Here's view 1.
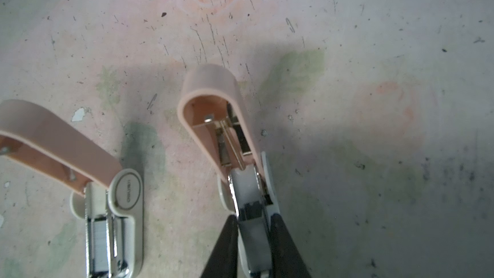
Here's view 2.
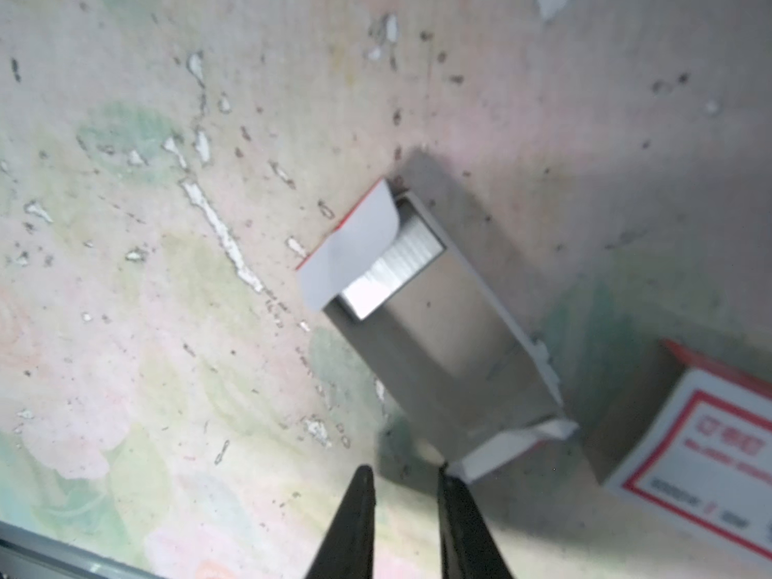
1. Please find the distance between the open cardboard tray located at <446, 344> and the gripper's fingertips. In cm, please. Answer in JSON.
{"estimate_cm": 4.0}
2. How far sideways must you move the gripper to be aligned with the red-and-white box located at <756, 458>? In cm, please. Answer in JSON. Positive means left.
{"left_cm": -6.3}
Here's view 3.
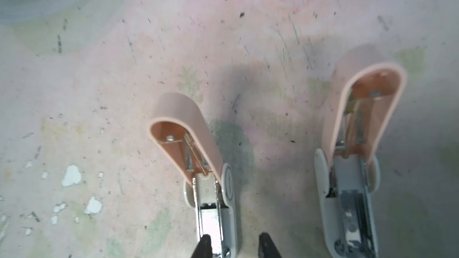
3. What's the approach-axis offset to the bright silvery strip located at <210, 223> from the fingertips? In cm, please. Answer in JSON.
{"estimate_cm": 2.5}
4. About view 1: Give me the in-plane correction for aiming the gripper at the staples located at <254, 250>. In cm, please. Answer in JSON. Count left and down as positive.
{"left_cm": -0.2, "down_cm": 0.0}
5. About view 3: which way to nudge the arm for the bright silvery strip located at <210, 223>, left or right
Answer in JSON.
{"estimate": "left"}
